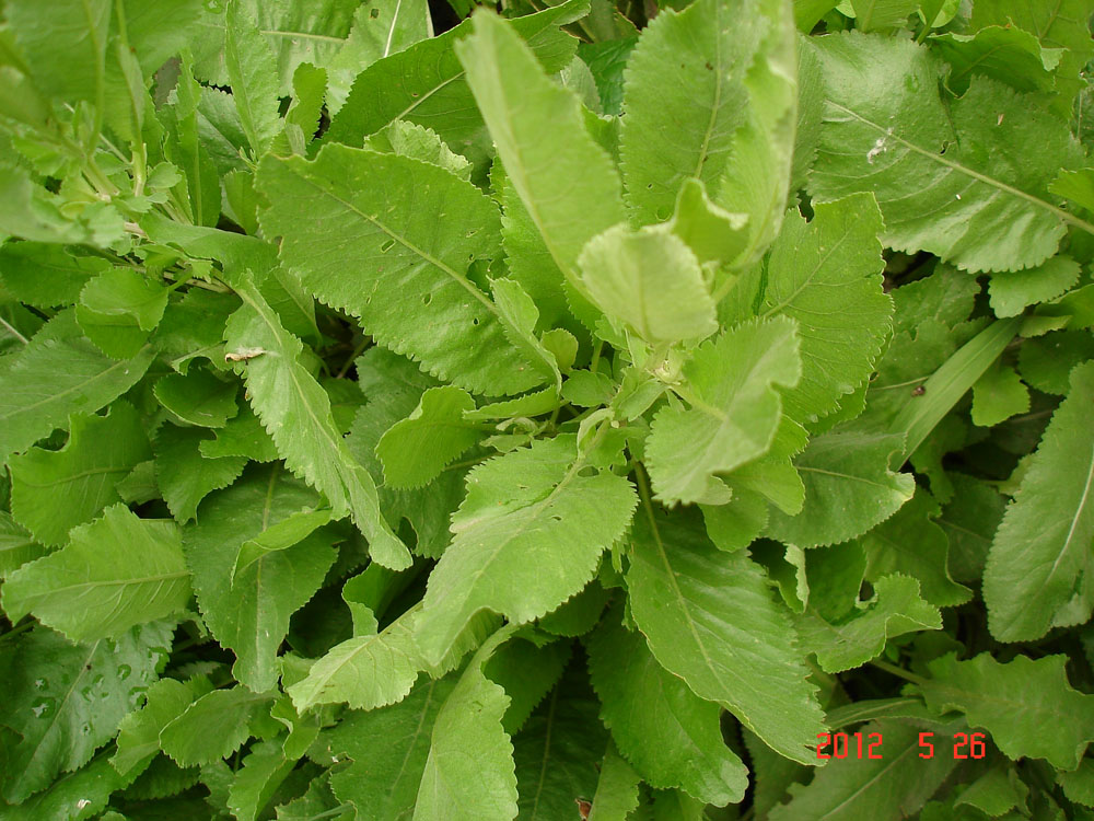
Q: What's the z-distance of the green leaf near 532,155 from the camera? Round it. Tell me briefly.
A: The depth is 29 cm.
